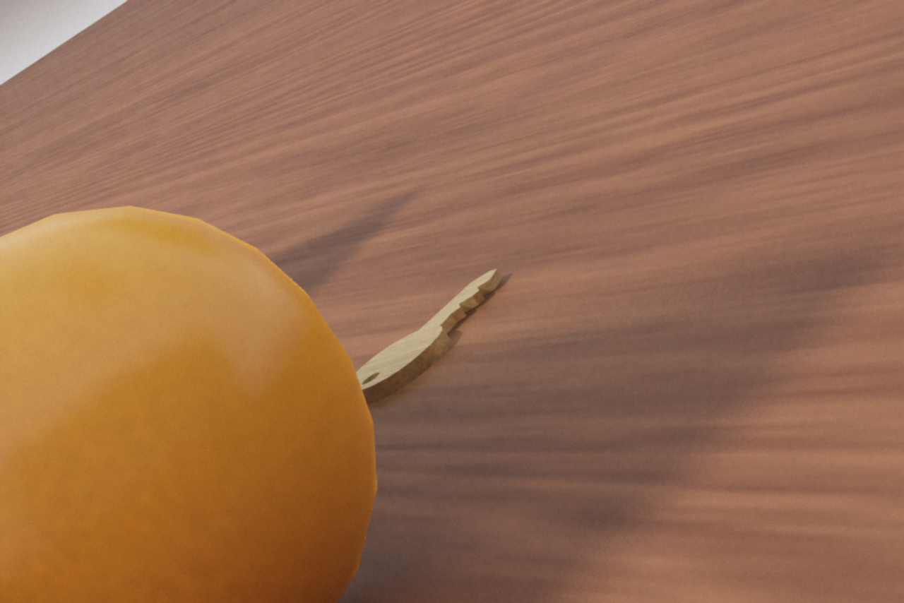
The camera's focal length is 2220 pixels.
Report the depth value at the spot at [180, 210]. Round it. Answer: Roughly 0.86 meters.
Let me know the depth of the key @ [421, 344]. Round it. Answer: Roughly 0.42 meters.
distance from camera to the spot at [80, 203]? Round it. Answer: Roughly 1.15 meters.
